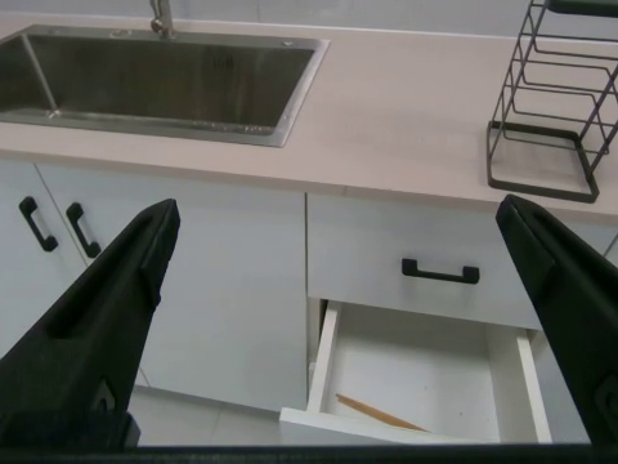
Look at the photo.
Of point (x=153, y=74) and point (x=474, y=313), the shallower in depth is point (x=474, y=313).
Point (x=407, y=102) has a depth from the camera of sixty-five centimetres.
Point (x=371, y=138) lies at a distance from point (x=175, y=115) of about fifty-seven centimetres.
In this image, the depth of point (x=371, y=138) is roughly fifty-seven centimetres.
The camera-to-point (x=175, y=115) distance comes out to ninety-six centimetres.
